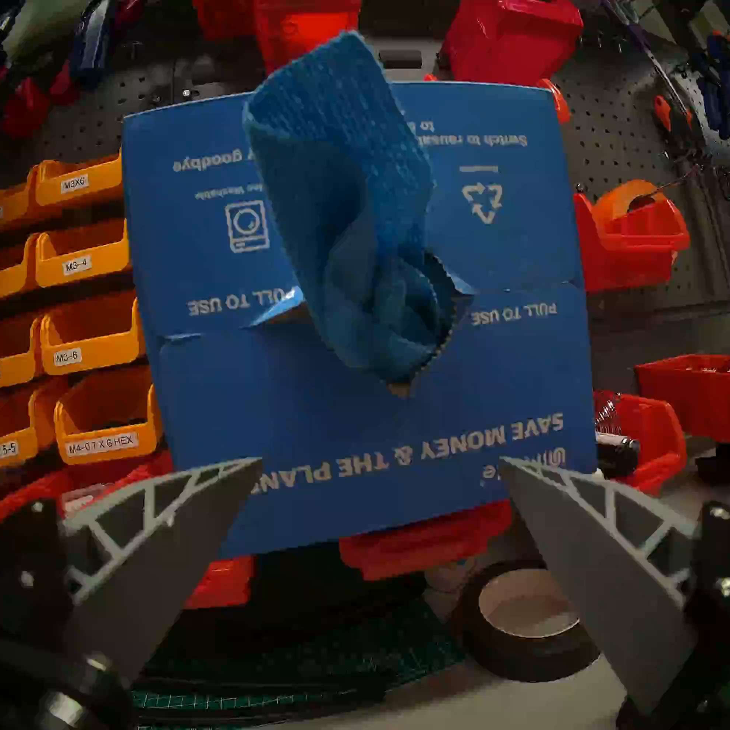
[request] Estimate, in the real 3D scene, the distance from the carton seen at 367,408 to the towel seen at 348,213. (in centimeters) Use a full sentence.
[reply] Going straight from the carton seen at 367,408 to the towel seen at 348,213 covers 7.3 centimeters.
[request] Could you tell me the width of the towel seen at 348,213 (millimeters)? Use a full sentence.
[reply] For the towel seen at 348,213, the width is 45 millimeters.
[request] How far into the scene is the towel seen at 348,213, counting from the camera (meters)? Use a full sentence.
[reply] Looking through the camera, the towel seen at 348,213 is about 0.093 meters away.
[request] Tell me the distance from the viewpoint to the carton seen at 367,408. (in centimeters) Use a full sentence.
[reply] The carton seen at 367,408 has a depth from the camera of 13.9 centimeters.
